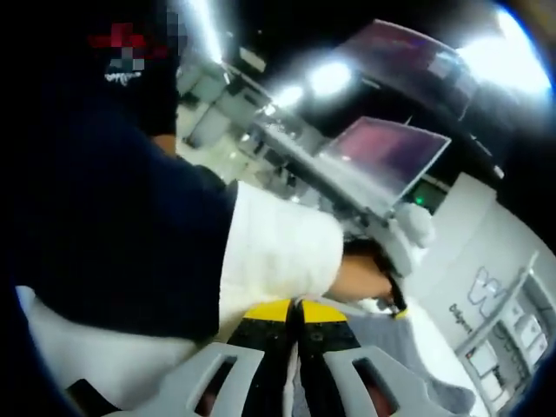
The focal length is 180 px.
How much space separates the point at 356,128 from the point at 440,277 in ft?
8.101

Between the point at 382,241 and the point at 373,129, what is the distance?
38.8cm

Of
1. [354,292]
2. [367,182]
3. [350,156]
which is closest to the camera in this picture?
[354,292]

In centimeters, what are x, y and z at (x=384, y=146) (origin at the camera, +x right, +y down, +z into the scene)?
(23.4, -16.7, 38.5)

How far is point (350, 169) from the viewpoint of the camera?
431 mm

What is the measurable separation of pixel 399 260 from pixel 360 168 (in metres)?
0.255

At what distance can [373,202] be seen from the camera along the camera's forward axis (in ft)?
1.049

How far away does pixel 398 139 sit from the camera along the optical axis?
0.362m

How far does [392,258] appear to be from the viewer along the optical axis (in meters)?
0.221

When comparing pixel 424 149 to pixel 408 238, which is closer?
pixel 408 238

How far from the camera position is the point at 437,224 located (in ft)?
6.730

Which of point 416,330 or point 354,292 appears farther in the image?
point 416,330

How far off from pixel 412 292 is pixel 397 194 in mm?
2552

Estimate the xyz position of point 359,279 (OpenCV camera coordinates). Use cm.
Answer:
(8.8, 8.2, 20.9)

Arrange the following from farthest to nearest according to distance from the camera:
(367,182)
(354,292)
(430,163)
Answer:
(367,182), (430,163), (354,292)

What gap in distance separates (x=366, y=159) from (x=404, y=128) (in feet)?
0.471

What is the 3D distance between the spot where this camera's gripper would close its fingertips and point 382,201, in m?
0.255

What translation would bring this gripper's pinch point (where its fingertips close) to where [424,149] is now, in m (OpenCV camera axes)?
(0.274, -0.191, 0.164)

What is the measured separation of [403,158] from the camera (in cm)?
32.3

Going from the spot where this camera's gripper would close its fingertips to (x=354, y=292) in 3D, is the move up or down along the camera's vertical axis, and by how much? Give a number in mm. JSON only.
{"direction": "down", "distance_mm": 45}

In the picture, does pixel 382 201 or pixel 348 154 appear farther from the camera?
pixel 348 154

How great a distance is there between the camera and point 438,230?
2010mm

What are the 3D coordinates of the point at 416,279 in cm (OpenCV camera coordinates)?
(179.8, 92.1, 201.2)

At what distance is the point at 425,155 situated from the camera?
0.933ft

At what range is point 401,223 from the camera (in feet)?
0.715

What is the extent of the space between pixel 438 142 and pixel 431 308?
253.7 cm
